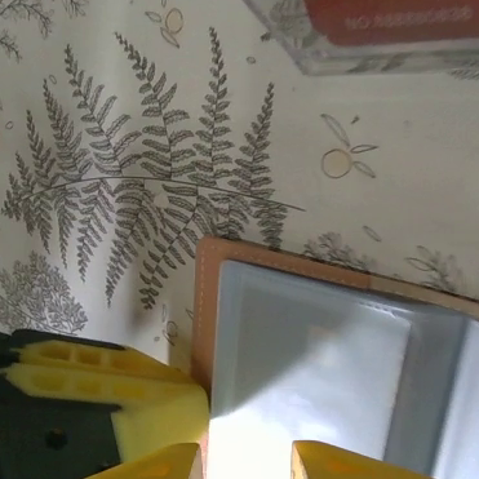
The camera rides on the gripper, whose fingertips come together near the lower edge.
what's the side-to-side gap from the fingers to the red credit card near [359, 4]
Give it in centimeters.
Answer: right 2.8 cm
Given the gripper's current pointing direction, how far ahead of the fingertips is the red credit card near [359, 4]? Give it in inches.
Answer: 2.7 in
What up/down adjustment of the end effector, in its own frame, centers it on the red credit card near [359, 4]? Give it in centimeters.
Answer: up 8.0 cm
